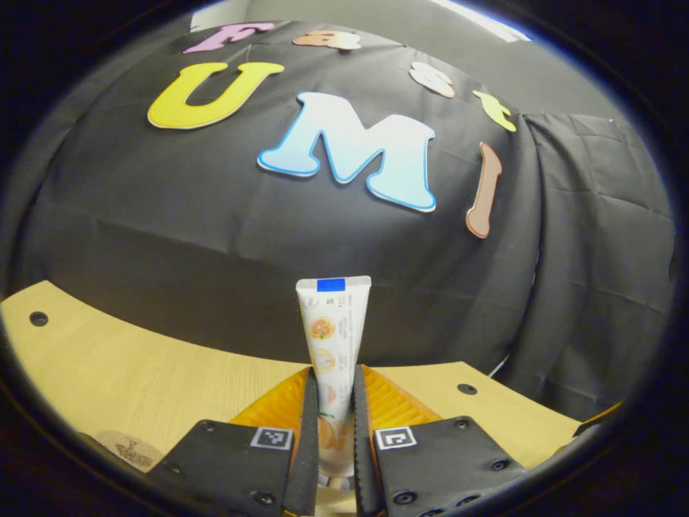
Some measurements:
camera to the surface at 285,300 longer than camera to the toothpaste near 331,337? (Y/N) Y
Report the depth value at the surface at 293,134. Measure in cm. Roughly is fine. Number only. 42
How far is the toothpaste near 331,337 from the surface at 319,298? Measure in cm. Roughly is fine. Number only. 2
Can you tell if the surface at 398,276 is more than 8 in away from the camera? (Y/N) Y
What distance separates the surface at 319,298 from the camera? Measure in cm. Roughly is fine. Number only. 9
